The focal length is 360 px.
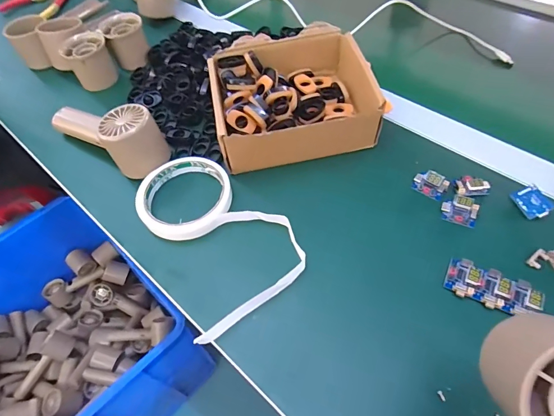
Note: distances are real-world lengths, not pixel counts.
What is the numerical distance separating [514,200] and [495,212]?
0.02 meters

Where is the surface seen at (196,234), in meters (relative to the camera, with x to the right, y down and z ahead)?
(-0.076, 0.025, 0.347)

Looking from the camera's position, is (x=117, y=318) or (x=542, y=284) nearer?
(x=542, y=284)

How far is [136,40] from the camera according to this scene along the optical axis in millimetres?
492

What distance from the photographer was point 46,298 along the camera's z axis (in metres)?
0.94

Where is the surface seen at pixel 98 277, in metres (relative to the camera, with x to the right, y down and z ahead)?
(-0.483, 0.188, 0.987)

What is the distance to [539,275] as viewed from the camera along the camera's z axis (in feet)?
0.98

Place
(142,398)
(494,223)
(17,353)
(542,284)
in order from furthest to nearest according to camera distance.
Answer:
1. (17,353)
2. (142,398)
3. (494,223)
4. (542,284)

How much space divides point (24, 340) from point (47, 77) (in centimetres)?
68.1

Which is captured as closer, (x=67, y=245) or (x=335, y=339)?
(x=335, y=339)

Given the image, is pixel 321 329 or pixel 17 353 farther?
pixel 17 353

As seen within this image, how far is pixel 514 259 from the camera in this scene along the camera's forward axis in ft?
1.02

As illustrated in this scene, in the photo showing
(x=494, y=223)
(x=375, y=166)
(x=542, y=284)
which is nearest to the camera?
(x=542, y=284)

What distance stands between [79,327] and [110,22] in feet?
2.36

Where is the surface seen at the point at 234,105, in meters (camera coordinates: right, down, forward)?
(-0.048, -0.115, 0.409)

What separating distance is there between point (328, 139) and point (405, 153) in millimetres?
83

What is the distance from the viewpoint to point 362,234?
36.1 centimetres

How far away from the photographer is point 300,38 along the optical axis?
42.8cm

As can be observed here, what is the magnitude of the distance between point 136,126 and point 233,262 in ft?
0.54

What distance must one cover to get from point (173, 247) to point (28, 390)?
73.4 centimetres

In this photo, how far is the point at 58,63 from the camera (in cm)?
49.9

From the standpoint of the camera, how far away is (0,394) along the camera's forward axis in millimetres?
809

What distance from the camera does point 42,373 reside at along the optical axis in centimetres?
82.5
